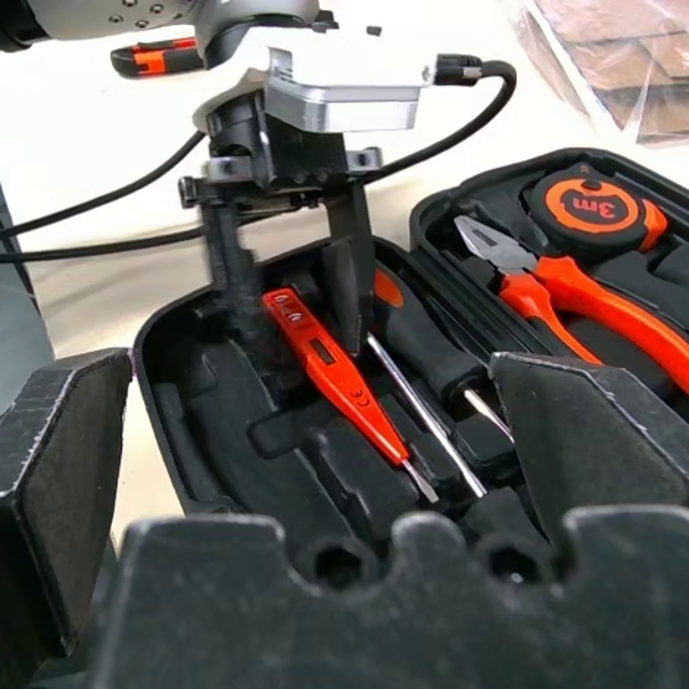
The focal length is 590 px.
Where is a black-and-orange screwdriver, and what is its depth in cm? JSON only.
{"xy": [329, 367], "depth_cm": 24.2}
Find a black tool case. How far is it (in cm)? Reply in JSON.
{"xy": [610, 435], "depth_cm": 6.9}
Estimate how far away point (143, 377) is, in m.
0.241
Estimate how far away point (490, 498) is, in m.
0.200
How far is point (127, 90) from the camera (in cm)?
46.3
